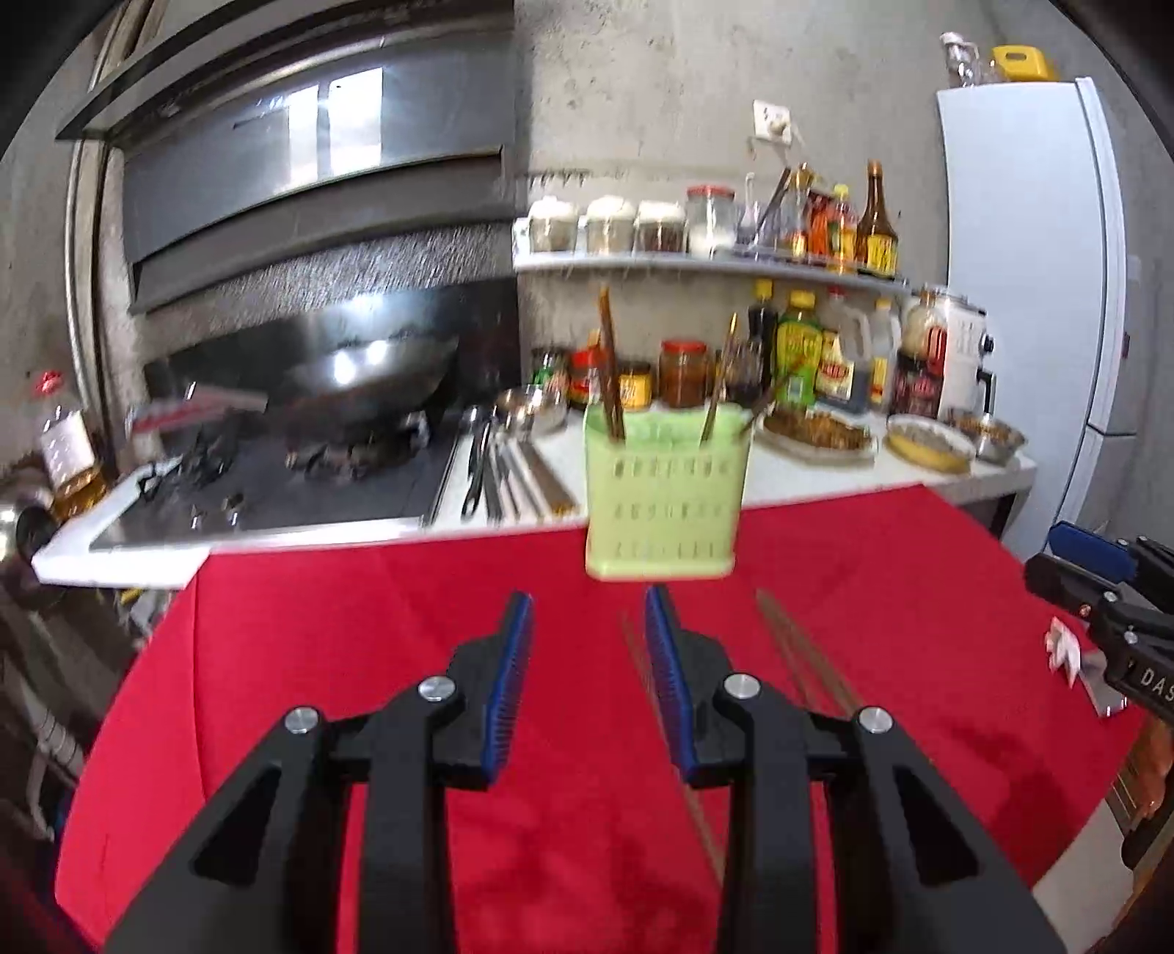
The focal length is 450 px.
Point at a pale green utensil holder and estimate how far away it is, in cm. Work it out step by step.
Pixel: (662, 494)
Opposite edges: (587, 492), (742, 492)
Apparent size = 742 − 587 = 155 px
True size ≈ 13.1 cm
Distance = focal length × true size / apparent size = 450 × 13.1 / 155 = 38.0 cm
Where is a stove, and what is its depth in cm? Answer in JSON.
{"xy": [271, 498], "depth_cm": 53.9}
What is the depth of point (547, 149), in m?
0.634
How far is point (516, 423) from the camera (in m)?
0.707
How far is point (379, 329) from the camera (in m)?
0.745
